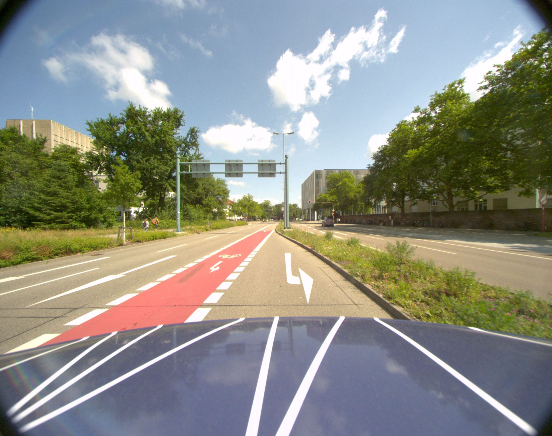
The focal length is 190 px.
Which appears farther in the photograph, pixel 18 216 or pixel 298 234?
pixel 18 216

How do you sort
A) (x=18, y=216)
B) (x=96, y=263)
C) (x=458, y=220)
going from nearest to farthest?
1. (x=96, y=263)
2. (x=18, y=216)
3. (x=458, y=220)

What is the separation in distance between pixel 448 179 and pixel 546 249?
1312 cm

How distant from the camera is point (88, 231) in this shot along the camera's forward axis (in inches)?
682

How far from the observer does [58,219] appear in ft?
58.1

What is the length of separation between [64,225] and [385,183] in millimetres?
37642

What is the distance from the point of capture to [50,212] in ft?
56.6

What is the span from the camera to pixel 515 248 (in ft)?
35.4

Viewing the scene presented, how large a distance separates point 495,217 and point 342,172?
40313mm

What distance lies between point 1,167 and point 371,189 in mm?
41993

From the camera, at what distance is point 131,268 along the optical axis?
23.5ft

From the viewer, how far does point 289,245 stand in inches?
444

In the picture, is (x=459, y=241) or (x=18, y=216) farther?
(x=18, y=216)

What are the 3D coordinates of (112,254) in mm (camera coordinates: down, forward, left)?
(1802, 10310, 8759)

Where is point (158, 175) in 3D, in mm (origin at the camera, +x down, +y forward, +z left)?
(-5912, 25406, 15497)

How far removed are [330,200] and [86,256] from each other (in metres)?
50.2

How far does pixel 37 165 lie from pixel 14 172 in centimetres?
379

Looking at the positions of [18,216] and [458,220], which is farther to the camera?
[458,220]

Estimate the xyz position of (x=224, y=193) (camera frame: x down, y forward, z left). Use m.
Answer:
(-6.60, 47.81, 12.88)

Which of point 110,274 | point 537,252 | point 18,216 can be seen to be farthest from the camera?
point 18,216

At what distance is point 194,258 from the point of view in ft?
27.8

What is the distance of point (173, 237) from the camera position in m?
16.7

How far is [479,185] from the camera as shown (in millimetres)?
23303
